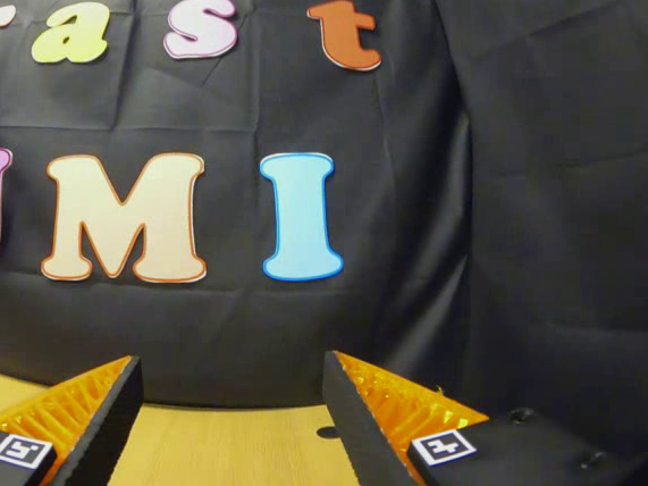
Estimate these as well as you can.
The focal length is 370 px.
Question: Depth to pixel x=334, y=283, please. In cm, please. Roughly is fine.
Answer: 77cm

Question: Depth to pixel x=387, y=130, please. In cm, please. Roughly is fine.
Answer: 86cm

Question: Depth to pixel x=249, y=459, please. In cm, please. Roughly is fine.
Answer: 54cm

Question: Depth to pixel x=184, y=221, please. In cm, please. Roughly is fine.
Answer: 69cm

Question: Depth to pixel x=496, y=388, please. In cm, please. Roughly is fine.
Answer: 76cm

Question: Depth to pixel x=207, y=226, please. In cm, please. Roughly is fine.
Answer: 71cm

